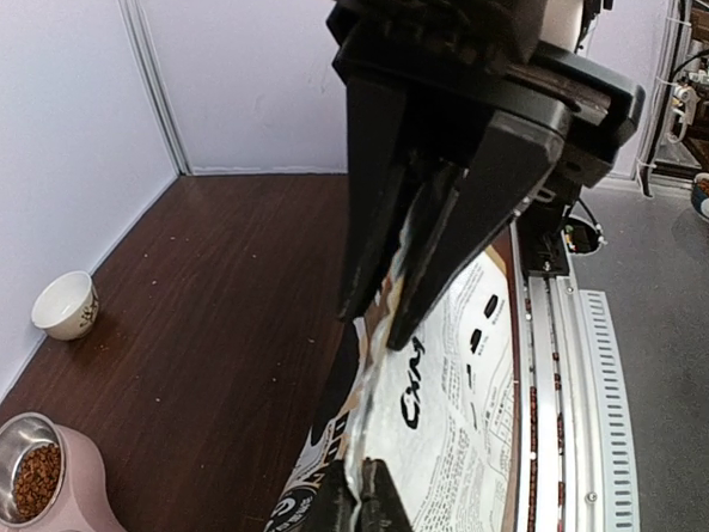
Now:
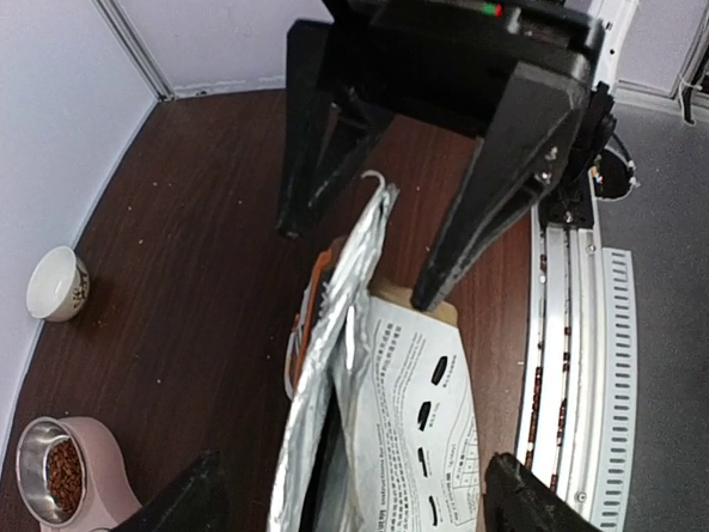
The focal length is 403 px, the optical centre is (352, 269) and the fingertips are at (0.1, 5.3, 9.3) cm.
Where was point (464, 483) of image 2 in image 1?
[500, 435]
